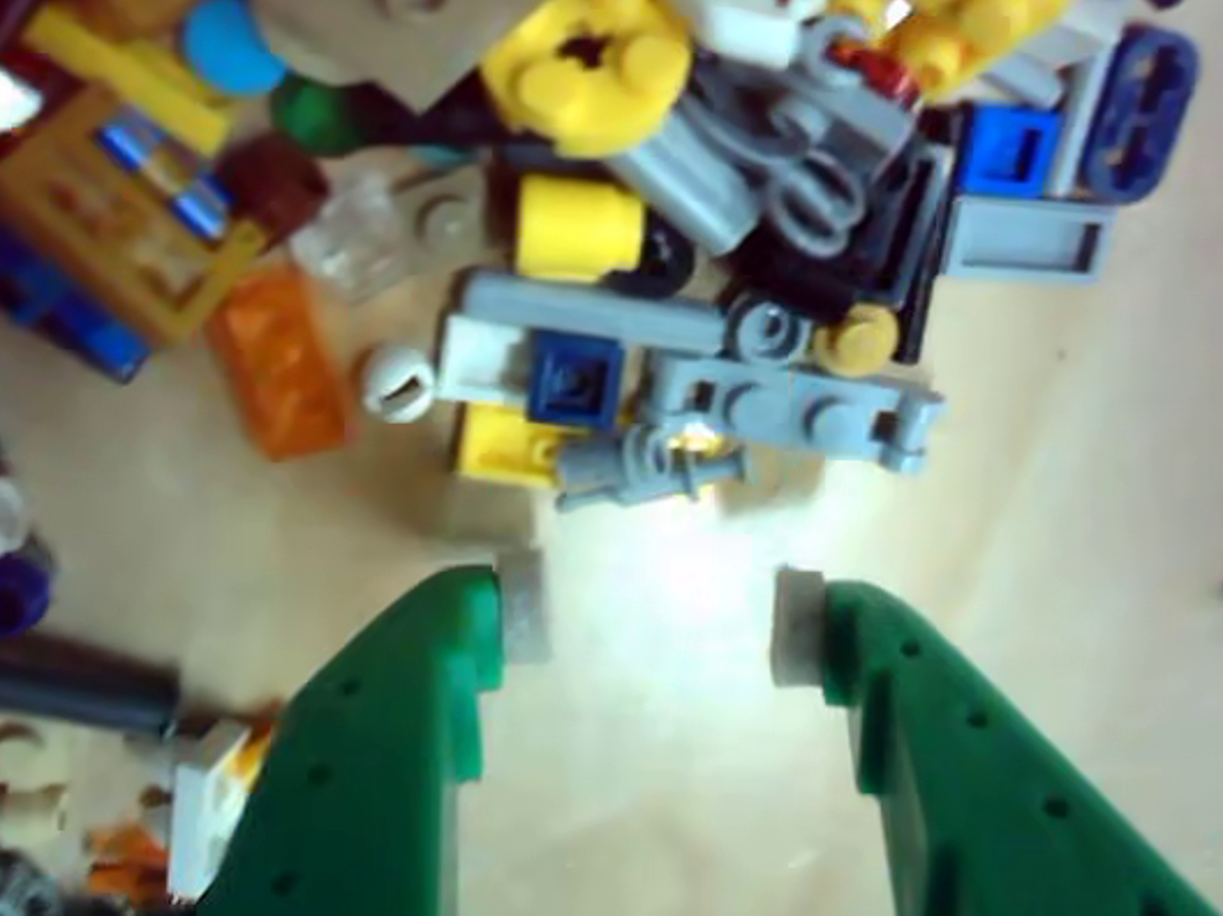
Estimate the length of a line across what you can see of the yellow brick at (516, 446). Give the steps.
Real size ≈ 1.1 cm
Endpoints: (460, 438), (556, 453)
Size in the image = √((556 - 460)² + (453 - 438)²) = 97 px
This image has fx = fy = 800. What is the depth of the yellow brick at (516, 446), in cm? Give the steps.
Distance from the camera = focal length · real size / size in the image = 800 · 1.1 / 97 = 9.1 cm
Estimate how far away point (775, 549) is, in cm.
10.6
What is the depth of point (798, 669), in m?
0.094
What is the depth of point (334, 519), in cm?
9.7
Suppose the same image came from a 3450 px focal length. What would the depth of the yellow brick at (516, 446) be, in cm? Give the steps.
Distance from the camera = focal length · real size / size in the image = 3450 · 1.1 / 97 = 39.1 cm
